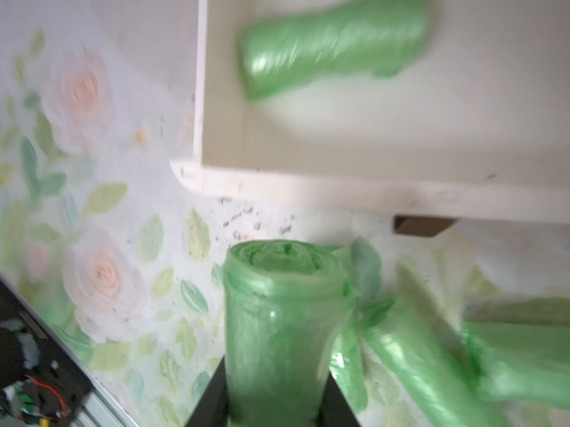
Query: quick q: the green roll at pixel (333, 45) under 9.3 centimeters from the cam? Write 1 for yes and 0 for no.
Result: 0
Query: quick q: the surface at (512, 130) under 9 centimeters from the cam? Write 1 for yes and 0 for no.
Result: 0
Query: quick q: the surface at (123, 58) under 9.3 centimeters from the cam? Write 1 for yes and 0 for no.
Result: 0
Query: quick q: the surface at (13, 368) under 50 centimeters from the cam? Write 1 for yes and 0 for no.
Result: 1
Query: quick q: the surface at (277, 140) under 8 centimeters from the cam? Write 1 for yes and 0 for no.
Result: 0
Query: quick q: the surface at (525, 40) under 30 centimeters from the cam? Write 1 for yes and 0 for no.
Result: 1
